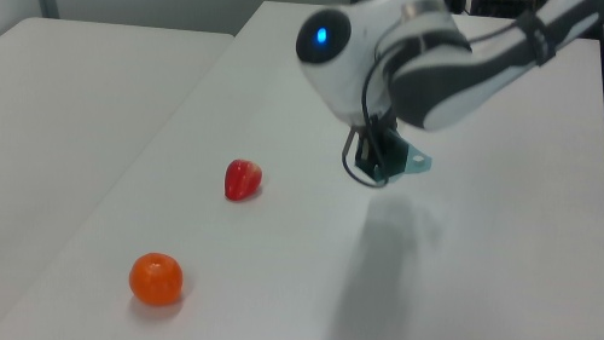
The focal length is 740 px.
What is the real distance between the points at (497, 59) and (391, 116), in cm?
22.4
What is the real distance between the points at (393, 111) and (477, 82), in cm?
20.8
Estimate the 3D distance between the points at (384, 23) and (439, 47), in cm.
6.6
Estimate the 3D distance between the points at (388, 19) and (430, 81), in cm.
8.9
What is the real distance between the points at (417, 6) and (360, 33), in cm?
7.2
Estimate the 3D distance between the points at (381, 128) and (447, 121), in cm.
19.0
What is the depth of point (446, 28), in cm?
81.1
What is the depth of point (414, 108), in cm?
80.4
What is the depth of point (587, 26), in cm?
78.0
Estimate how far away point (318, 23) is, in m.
0.829
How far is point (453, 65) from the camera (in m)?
0.787
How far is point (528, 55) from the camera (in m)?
0.776
